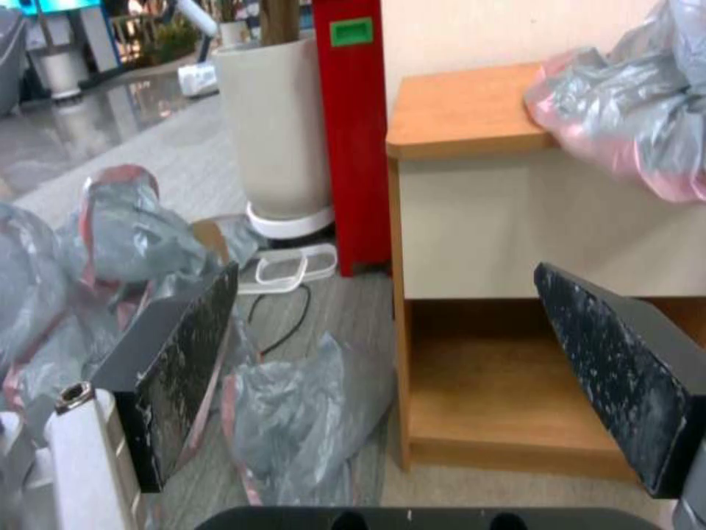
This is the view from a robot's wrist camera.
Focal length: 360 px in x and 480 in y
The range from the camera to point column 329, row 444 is 56 cm.
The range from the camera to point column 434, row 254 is 44 cm.
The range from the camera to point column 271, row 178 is 107 cm.
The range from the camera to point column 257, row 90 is 97 cm.
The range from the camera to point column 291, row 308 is 98 cm.
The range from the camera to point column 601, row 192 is 38 cm.
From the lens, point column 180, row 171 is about 207 cm away.
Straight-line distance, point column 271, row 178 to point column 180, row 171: 127 cm.
